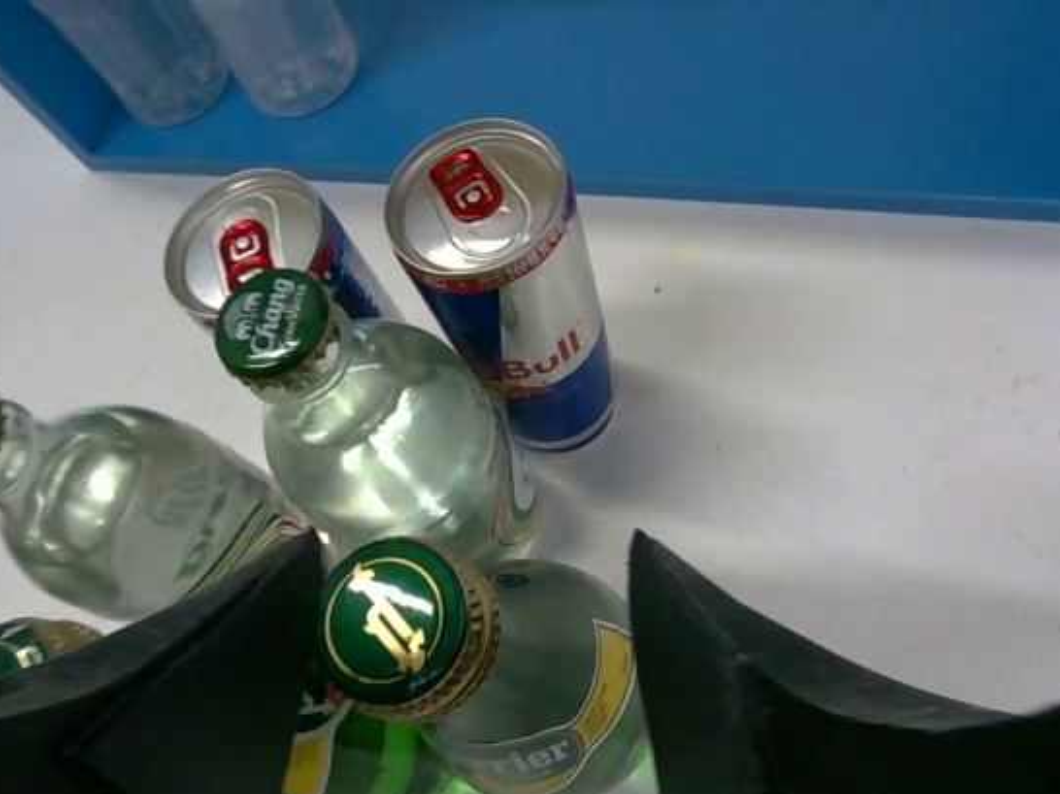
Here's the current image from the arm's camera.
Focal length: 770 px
Operator: For this photo, is the can located at (480, 208) or the green bottle located at (433, 659) closer to the camera?
Robot: the green bottle
Operator: Is the can located at (480, 208) more than 8.1 centimetres wide, edge to edge? Return a boolean.
Robot: false
